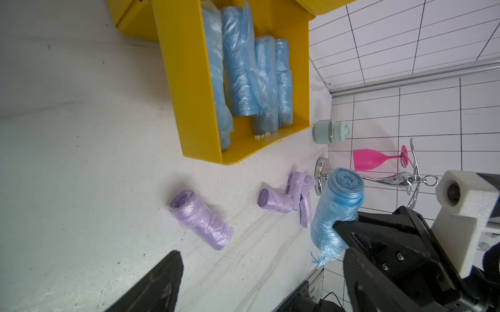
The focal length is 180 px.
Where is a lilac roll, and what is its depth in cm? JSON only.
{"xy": [190, 210], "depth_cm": 21.8}
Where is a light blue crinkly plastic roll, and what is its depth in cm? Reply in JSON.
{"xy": [238, 36], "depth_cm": 17.1}
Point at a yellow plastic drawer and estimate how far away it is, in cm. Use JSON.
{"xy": [282, 18], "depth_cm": 25.2}
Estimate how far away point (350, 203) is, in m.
0.176
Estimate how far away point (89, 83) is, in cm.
16.6
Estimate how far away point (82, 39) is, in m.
0.161
